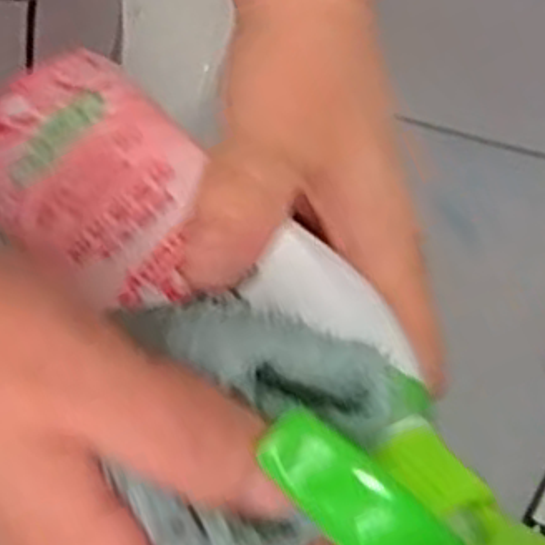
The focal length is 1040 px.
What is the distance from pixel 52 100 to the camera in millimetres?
307

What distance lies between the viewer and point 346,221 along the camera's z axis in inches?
10.75

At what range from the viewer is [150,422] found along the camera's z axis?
19.3 centimetres

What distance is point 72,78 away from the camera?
0.308 meters

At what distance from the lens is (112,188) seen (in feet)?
0.909

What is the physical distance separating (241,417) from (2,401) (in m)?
0.046

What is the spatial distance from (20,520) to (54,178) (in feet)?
0.381

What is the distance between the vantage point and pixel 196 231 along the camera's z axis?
237mm

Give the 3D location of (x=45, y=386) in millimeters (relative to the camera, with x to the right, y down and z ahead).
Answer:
(-43, 22, 195)

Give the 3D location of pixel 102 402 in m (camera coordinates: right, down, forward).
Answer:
(-0.032, 0.025, 0.194)

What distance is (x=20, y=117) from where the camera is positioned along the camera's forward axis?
0.309 m

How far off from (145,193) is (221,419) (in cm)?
9.1

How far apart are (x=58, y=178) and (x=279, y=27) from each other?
0.238 feet

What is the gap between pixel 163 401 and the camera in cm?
19.6

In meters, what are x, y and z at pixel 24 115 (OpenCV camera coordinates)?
(-0.074, -0.046, 0.309)

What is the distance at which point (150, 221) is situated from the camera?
0.875 ft
